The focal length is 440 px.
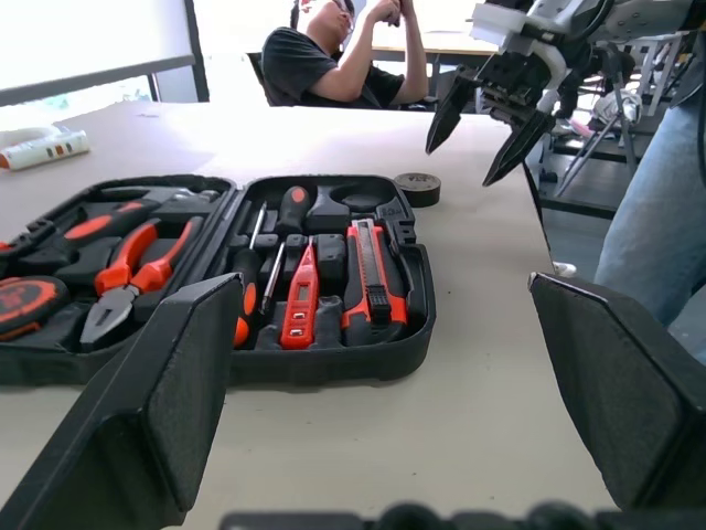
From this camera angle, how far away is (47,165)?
55.7 centimetres

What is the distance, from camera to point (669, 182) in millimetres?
545

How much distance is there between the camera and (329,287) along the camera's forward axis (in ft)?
0.94

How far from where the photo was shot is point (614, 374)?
0.07 metres

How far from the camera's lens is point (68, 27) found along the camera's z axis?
987mm

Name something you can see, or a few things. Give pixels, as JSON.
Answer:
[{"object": "seated person", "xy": [331, 56]}]

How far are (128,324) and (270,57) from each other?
1.07 m

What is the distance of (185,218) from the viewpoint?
1.160ft

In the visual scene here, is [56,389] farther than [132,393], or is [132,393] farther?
[56,389]

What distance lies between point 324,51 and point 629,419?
53.85 inches

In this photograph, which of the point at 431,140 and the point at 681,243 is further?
the point at 681,243

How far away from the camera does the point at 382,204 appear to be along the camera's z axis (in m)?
0.37

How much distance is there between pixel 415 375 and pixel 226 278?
6.37 inches

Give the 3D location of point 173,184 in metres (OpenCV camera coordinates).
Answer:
(-0.168, -0.080, 0.412)

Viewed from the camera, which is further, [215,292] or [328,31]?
[328,31]

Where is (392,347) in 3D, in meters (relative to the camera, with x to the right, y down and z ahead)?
(0.020, 0.039, 0.215)

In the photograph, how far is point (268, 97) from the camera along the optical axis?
1.21m

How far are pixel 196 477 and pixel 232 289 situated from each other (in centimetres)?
3.8
